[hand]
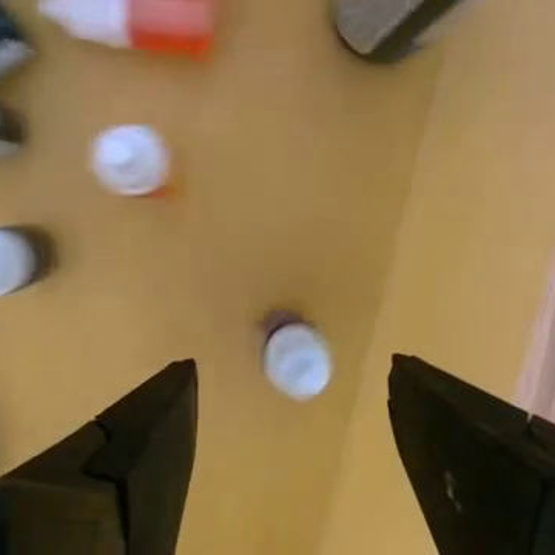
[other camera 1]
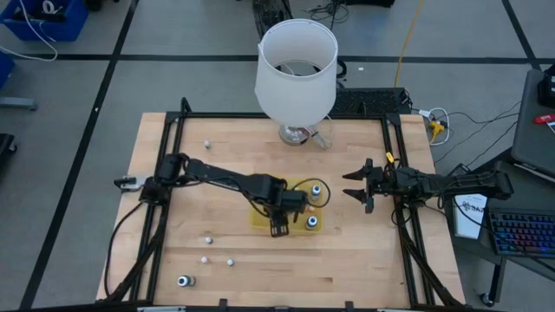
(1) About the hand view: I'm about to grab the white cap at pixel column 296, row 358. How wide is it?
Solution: 0.020m
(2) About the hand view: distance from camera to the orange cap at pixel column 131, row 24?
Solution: 0.136m
